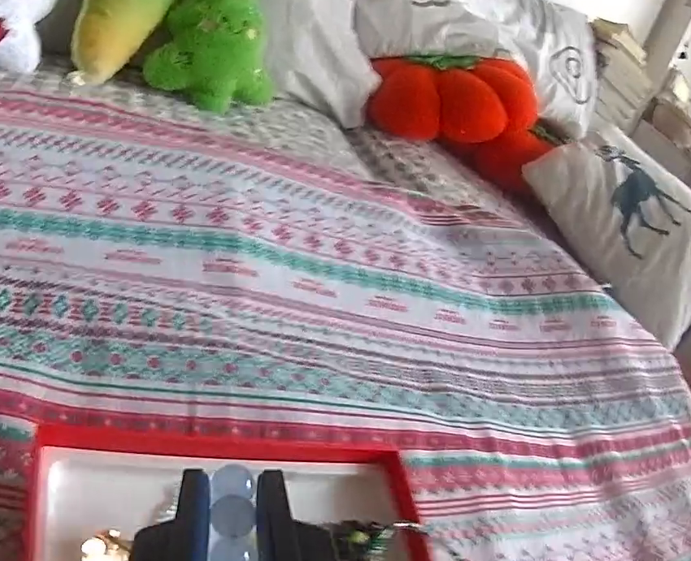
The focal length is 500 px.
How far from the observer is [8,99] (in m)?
0.341

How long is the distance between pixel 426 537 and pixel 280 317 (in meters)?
0.193

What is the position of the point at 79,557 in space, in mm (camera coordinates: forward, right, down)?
(148, -98, 104)

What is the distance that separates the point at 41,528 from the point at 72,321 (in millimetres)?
136

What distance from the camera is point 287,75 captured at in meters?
0.690

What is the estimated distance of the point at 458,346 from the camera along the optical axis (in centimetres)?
45.1

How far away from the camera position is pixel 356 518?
0.228m

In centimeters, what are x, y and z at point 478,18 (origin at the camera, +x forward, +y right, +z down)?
(89.2, 29.2, -53.1)

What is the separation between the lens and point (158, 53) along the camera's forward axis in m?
0.523

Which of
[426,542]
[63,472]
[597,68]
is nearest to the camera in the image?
[63,472]

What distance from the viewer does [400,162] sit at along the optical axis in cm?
76.3

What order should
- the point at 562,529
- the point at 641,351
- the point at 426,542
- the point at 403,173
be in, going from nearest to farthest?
1. the point at 426,542
2. the point at 562,529
3. the point at 641,351
4. the point at 403,173

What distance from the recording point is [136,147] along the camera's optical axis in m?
0.380

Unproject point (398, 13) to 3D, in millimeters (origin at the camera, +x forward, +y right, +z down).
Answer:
(839, 123, -498)

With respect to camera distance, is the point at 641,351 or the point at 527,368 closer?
the point at 527,368

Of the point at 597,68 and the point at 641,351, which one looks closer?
the point at 641,351

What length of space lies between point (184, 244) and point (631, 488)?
1.542ft

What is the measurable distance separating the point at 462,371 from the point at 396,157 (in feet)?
1.434

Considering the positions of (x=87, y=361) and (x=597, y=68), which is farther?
(x=597, y=68)

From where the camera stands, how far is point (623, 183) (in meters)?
0.801

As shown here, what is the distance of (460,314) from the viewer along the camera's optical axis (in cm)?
47.5

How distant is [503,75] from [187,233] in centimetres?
71.5

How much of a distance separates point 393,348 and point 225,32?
410 mm
